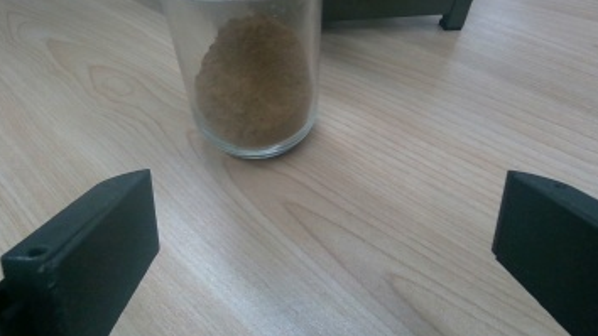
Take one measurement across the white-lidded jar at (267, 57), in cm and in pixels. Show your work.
Physical span ~ 5.1 cm
Opposite edges: (178, 57), (318, 57)
Apparent span = 318 - 178 = 140 px
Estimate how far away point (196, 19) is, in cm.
11.4
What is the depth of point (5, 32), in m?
0.250
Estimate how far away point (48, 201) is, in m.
0.150
